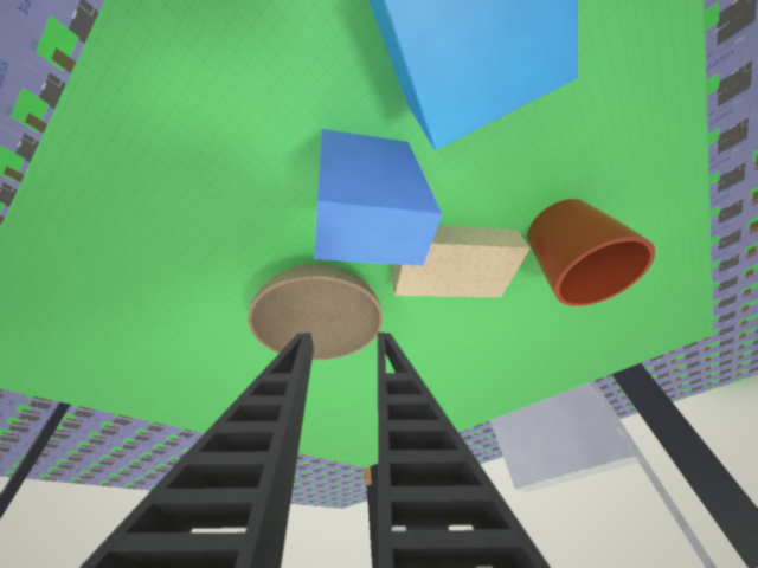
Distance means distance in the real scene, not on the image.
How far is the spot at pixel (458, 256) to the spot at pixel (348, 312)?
about 0.15 m

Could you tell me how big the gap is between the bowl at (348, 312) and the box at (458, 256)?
about 0.02 m

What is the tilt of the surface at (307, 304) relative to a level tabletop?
about 0°

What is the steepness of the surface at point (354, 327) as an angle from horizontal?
about 58°

